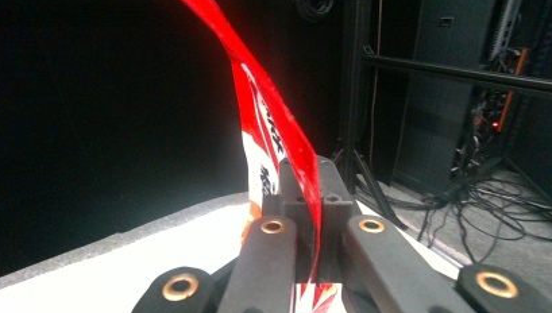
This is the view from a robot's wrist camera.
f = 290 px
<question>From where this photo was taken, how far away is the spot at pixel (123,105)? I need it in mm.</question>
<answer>about 1044 mm</answer>
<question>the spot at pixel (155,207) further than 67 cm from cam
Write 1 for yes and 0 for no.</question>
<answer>1</answer>
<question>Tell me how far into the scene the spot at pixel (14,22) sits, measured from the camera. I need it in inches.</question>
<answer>about 32.4 in</answer>
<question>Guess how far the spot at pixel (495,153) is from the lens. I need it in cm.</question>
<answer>about 164.7 cm</answer>
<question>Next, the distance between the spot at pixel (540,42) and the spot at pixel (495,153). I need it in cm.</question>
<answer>about 59.0 cm</answer>
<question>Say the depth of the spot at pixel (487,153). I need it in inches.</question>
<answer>about 63.7 in</answer>
